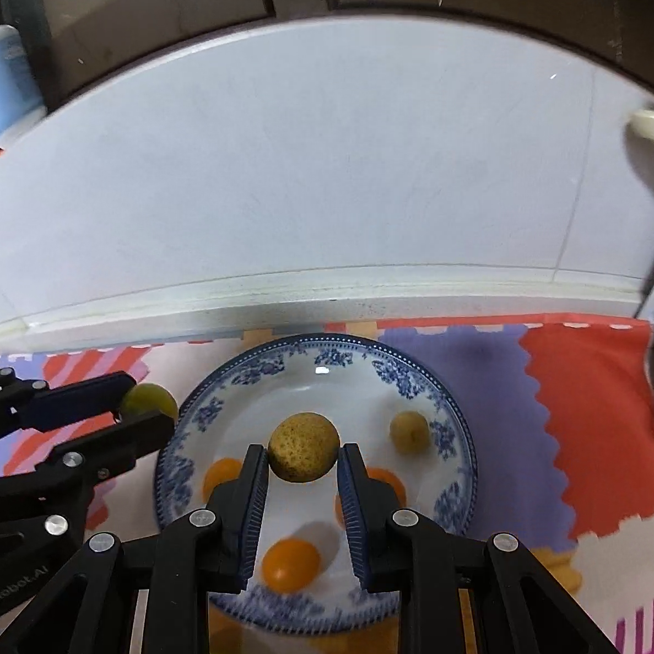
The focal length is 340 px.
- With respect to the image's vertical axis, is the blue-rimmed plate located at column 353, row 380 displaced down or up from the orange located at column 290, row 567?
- up
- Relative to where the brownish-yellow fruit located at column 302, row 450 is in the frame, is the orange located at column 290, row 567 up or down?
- down
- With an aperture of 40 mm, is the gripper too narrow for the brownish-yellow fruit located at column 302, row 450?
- no
